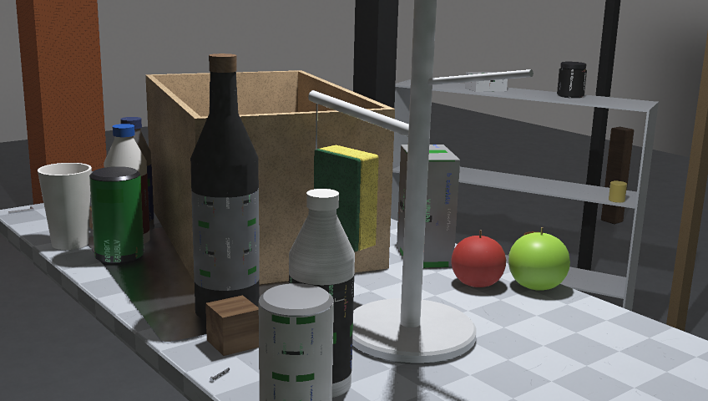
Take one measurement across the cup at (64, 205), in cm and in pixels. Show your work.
Actual size ≈ 12.6 cm
Opposite edges: (64, 163), (64, 249)
Apparent size = 249 − 163 = 86 px
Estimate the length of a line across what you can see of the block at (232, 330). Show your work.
Actual size ≈ 6.0 cm
Opposite edges: (231, 298), (233, 353)
Apparent size = √((233 − 231)² + (353 − 298)²) = 55 px
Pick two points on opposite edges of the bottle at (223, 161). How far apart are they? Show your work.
Actual size ≈ 27.4 cm
Opposite edges: (223, 53), (225, 298)
Apparent size = √((225 − 223)² + (298 − 53)²) = 245 px
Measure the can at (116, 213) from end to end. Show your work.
Actual size ≈ 12.9 cm
Opposite edges: (114, 167), (120, 263)
Apparent size = √((120 − 114)² + (263 − 167)²) = 96 px
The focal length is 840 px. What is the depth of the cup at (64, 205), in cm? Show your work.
Depth = focal length × actual size ÷ apparent size = 840 × 12.6 ÷ 86 = 123.1 cm
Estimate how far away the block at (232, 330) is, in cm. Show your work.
Depth = focal length × actual size ÷ apparent size = 840 × 6.0 ÷ 55 = 91.6 cm
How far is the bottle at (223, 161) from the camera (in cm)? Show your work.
Depth = focal length × actual size ÷ apparent size = 840 × 27.4 ÷ 245 = 93.9 cm
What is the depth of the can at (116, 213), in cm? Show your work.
Depth = focal length × actual size ÷ apparent size = 840 × 12.9 ÷ 96 = 112.9 cm
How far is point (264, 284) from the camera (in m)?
1.076
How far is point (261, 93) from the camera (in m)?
1.393
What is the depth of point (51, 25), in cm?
332.0
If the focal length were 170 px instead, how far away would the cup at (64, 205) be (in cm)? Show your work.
Depth = focal length × actual size ÷ apparent size = 170 × 12.6 ÷ 86 = 24.9 cm
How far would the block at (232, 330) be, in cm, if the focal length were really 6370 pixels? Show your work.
Depth = focal length × actual size ÷ apparent size = 6370 × 6.0 ÷ 55 = 694.9 cm
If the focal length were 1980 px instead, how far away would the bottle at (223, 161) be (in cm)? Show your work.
Depth = focal length × actual size ÷ apparent size = 1980 × 27.4 ÷ 245 = 221.4 cm
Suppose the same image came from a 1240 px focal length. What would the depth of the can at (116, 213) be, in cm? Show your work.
Depth = focal length × actual size ÷ apparent size = 1240 × 12.9 ÷ 96 = 166.6 cm
